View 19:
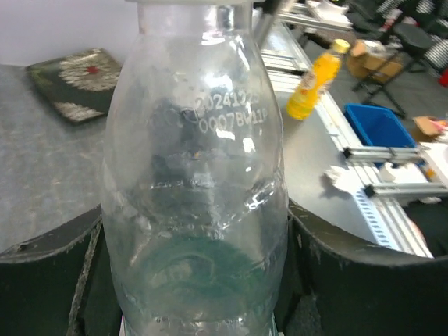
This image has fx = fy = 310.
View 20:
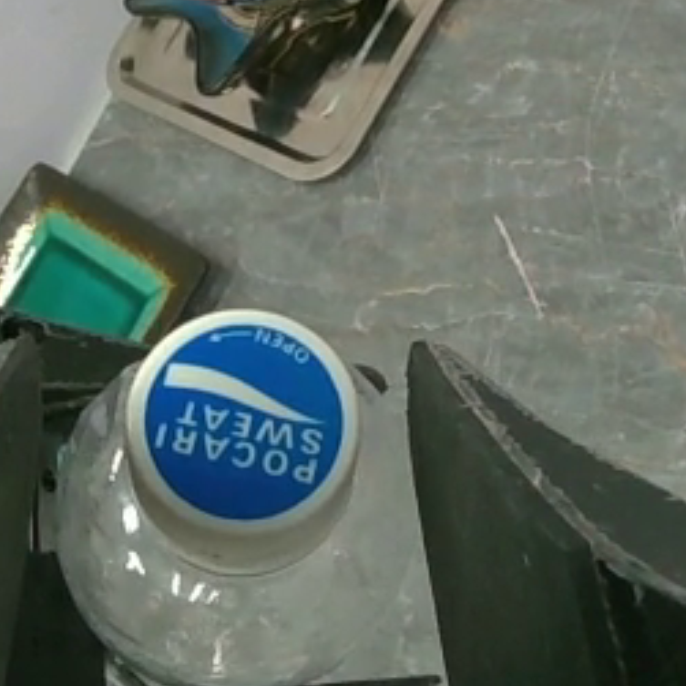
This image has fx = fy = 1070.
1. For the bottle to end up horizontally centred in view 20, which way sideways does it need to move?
right
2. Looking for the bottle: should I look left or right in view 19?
right
